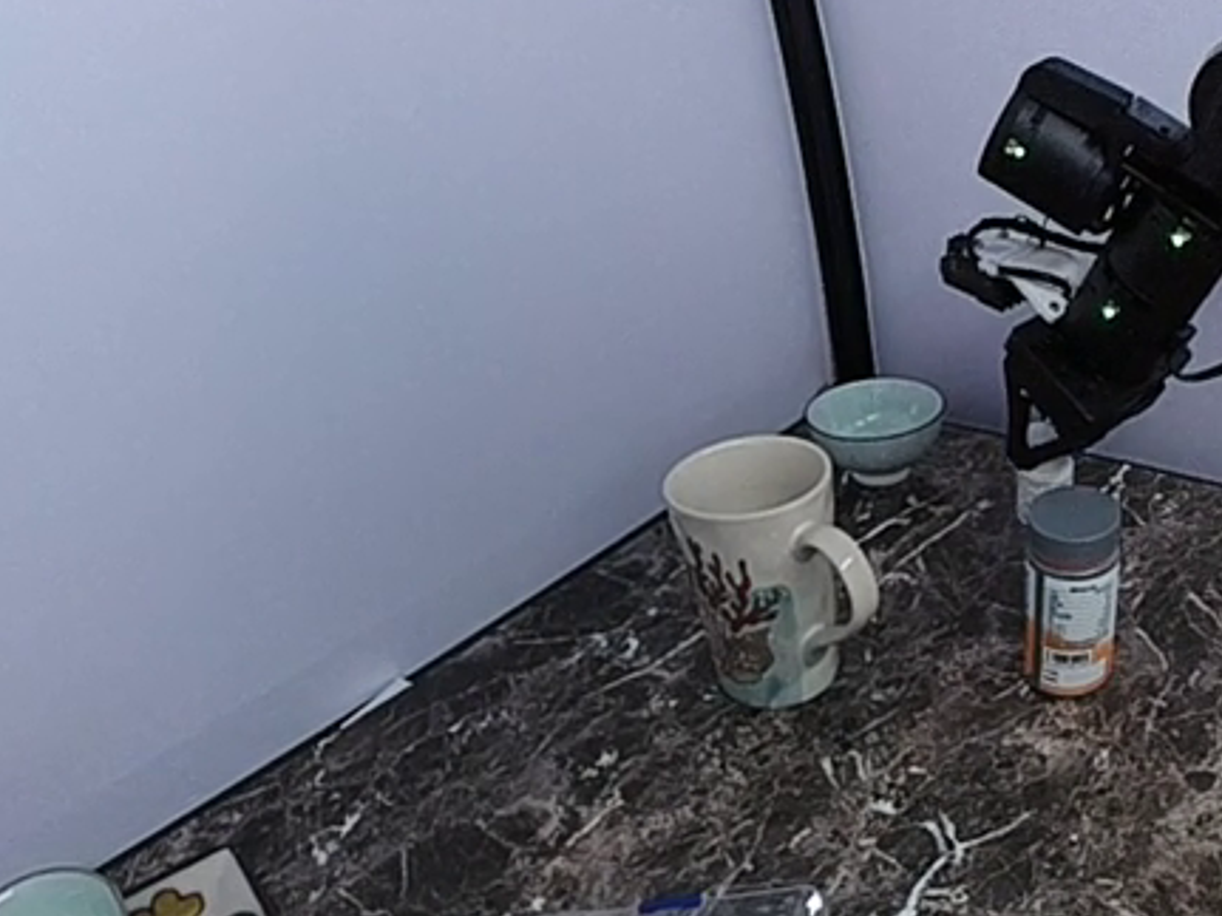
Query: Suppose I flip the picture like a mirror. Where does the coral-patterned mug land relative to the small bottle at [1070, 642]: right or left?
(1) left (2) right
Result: (2)
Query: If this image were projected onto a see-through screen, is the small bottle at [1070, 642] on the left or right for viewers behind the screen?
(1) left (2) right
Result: (1)
